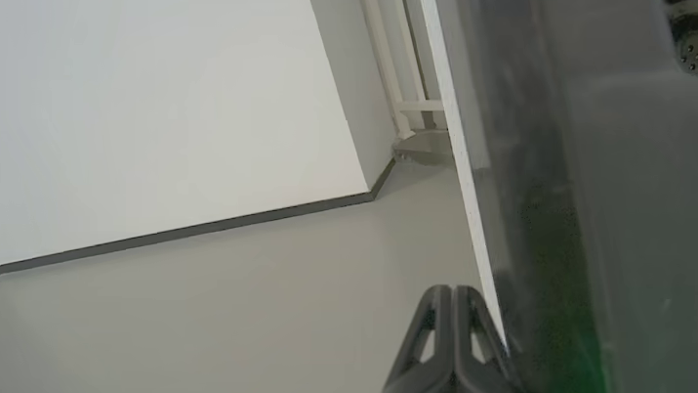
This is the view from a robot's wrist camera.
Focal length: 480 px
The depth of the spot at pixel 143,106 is 1.6m.
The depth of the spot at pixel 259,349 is 1.1m.
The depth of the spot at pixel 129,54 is 1.6m.
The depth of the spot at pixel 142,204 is 1.7m.
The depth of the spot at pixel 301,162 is 1.6m.
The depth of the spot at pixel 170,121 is 1.6m.
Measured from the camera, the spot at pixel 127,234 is 1.8m away.
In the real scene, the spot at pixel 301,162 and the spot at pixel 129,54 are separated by 0.6m, point to point.
